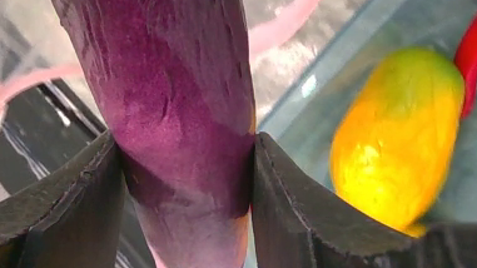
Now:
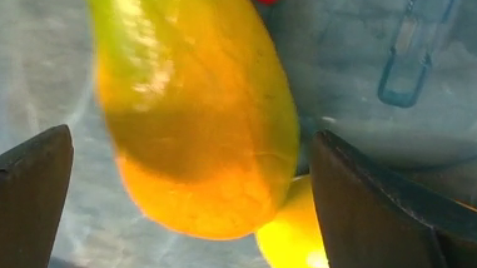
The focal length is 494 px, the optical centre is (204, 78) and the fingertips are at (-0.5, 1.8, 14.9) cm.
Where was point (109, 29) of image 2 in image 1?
[401, 86]
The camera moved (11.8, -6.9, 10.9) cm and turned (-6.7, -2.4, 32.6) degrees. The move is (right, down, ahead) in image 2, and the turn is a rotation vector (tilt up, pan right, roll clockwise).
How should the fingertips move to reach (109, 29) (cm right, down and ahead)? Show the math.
In image 1: (401, 86)
Lens distortion: small
Without the rotation = (401, 86) rotated by (6.7, 2.4, -32.6) degrees = (384, -87)
Parallax in x = 384 - 109 = 275 px
Pixels from centre = 384 - 204 = 180 px
Depth = (focal length · move right - pixels from centre · move ahead) / parallax = (494 · 11.8 - 180 · 10.9) / 275 = (5829.2 - 1962) / 275 = 3867.2 / 275 = 14.1 cm
Right of the camera = (x - centre x) · depth / focal length = (109 - 204) · 14.1 / 494 = -2.7 cm
Down from the camera = (y - centre y) · depth / focal length = (29 - 78) · 14.1 / 494 = -1.4 cm
Offset = (right, down, depth) - fingertips = (-2.7, -1.4, 14.1) - (-0.5, 1.8, 14.9) = (-2.2, -3.2, -0.8) cm
Between the fingers? no
